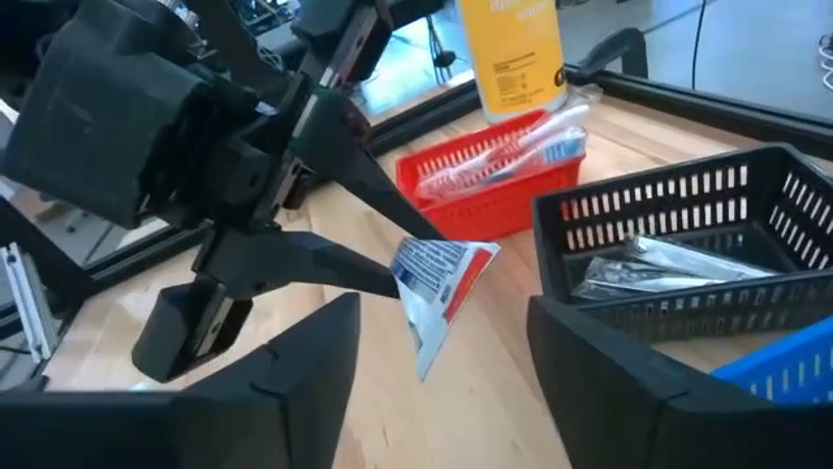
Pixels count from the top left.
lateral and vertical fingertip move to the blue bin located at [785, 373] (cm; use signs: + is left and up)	-13.4, -5.0
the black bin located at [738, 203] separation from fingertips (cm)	26.6
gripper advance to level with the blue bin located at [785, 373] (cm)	3.9
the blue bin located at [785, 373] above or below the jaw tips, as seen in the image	below
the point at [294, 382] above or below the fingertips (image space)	below
